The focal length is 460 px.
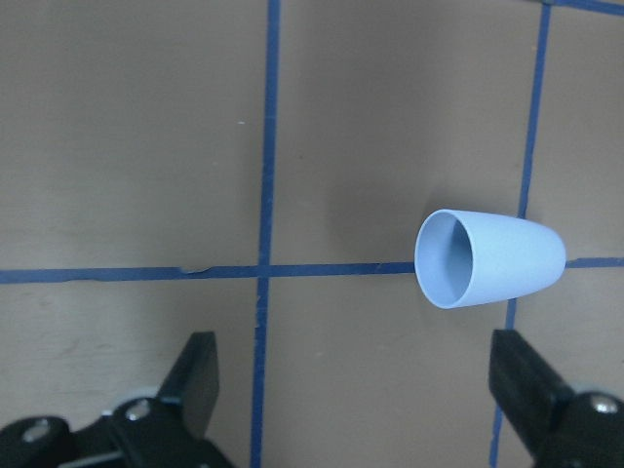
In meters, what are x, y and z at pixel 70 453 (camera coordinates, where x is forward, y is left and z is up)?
(0.095, 0.052, -0.046)

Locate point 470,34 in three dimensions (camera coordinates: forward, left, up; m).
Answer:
(0.387, -0.128, 0.168)

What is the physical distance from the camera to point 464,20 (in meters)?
0.384

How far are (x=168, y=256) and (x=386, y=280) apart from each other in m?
0.183

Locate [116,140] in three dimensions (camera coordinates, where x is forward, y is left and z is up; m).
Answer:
(0.328, 0.147, 0.066)

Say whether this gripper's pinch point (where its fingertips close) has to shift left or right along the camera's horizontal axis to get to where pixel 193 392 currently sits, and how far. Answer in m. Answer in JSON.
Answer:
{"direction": "left", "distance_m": 0.045}

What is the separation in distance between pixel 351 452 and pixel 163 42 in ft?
1.233

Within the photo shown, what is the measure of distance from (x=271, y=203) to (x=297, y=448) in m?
0.217

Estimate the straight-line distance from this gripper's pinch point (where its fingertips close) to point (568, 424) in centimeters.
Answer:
7.6

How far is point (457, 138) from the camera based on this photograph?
0.398 m

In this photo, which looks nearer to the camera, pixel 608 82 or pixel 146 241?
pixel 146 241

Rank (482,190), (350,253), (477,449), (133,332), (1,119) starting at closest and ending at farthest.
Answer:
(1,119) → (133,332) → (350,253) → (482,190) → (477,449)

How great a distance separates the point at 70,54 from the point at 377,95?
228 millimetres

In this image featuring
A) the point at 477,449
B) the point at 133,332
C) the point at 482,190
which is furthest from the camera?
the point at 477,449

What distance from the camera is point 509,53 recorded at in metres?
0.399

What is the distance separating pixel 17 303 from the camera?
12.83 inches

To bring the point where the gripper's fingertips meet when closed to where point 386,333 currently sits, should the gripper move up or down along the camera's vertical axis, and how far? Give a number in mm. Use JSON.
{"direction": "down", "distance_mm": 52}

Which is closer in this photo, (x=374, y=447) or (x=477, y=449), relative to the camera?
(x=374, y=447)

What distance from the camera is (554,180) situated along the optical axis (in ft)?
1.412

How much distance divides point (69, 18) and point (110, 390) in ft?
0.892

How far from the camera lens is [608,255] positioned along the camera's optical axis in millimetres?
461

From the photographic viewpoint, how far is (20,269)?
0.324m

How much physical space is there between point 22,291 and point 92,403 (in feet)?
0.326

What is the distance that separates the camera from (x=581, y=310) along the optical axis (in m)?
0.462

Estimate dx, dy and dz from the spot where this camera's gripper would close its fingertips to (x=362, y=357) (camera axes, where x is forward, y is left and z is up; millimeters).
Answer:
(245, -26, -72)

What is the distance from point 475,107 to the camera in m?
0.398

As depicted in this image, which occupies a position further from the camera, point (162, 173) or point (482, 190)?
point (482, 190)
